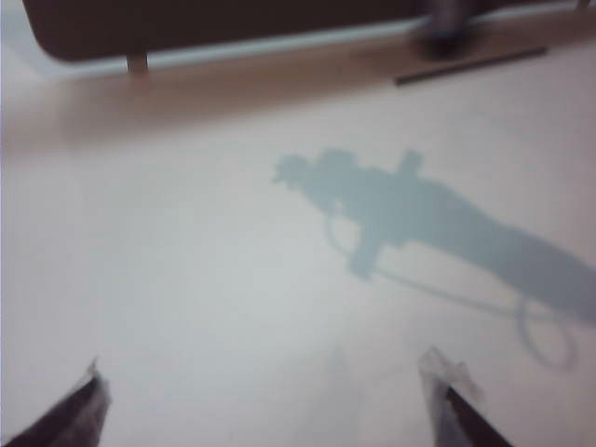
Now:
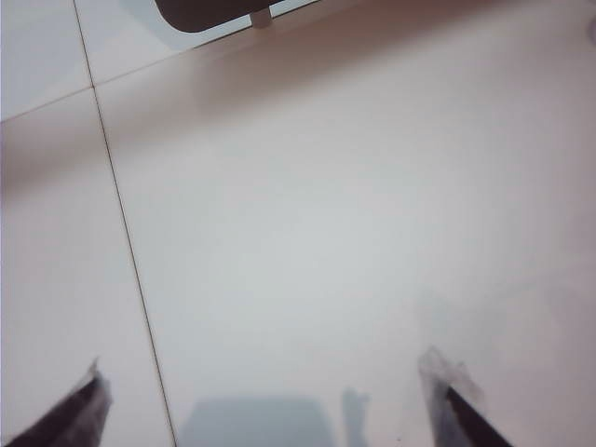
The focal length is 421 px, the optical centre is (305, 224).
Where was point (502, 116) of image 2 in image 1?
[336, 171]
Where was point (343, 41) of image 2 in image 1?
[213, 98]
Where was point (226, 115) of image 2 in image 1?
[95, 142]
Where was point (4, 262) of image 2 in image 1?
out of view
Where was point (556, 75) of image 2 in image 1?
[375, 147]
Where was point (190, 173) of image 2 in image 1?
[49, 189]
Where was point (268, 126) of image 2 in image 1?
[137, 155]
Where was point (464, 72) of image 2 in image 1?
[309, 135]
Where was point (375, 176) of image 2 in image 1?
[233, 205]
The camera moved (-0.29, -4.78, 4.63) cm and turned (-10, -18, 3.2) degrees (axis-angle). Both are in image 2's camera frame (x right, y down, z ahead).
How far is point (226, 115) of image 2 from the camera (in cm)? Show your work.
Match in image 1: (95, 142)
Lens distortion: small
Without the rotation = (95, 142) rotated by (10, 18, -3.2) degrees = (231, 82)
Parallax in y = 82 - 115 = -33 px
Pixels from centre = 82 - 224 = -142 px
Depth = (focal length * move down - pixels from centre * move ahead) / parallax = (421 * (-4.78) - (-142) * 4.63) / (-33) = (-2012.38 - (-657.46)) / (-33) = -1354.92 / (-33) = 41.1 cm
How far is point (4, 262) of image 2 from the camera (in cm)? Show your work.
Match in image 1: out of view, so can't triangulate
Depth by eye: about 35.3 cm
